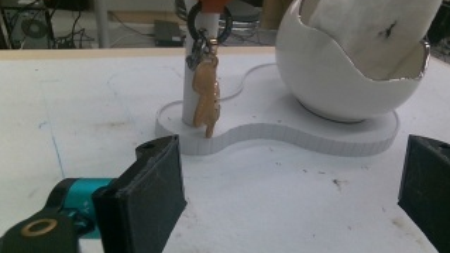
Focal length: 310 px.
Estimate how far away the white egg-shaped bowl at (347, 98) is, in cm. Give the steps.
Real span ≈ 12.4 cm
Edge pixels: (281, 23), (406, 99)
Span in the image = √((406 − 281)² + (99 − 23)²) = 146 px
Distance = focal length × real span / span in the image = 310 × 12.4 / 146 = 26.3 cm
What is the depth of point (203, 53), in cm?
19.8
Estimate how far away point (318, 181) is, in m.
0.232
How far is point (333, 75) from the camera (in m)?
0.235
